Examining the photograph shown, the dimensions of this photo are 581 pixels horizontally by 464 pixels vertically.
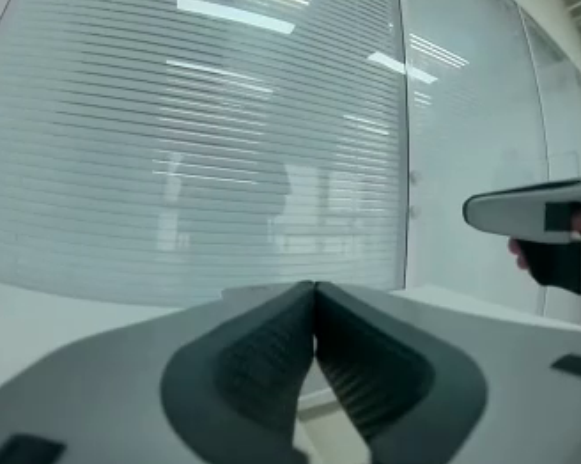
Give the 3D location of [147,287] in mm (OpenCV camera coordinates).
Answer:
(-283, 123, 528)

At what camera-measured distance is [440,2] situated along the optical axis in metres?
0.669

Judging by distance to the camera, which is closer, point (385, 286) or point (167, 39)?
point (167, 39)

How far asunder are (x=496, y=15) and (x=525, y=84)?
15.34 inches

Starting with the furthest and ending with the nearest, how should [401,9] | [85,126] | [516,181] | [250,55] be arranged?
[516,181]
[401,9]
[250,55]
[85,126]

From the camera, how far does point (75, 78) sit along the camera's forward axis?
40.1cm

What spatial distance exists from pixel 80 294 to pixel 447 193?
3.190 feet

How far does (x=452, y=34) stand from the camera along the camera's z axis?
70.3 cm

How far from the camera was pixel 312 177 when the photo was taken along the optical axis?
60.3 cm

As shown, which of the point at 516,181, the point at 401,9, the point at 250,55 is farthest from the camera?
the point at 516,181

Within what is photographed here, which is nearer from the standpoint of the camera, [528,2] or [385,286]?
[385,286]

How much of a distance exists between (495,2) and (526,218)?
1.584 metres

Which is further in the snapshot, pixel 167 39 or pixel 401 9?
pixel 401 9

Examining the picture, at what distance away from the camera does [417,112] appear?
67.4 cm

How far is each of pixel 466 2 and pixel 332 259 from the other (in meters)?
1.216

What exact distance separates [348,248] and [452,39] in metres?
0.860

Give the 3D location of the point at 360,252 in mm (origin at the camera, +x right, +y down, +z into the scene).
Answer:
(173, 55, 673)

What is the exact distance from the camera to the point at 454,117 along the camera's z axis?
735 millimetres

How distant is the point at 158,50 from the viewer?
17.49 inches

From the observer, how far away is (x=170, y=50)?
45.3 cm

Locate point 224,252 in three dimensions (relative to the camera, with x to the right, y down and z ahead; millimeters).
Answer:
(-137, 45, 566)

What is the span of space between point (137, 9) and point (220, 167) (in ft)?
1.336

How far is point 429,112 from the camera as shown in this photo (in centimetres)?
69.3
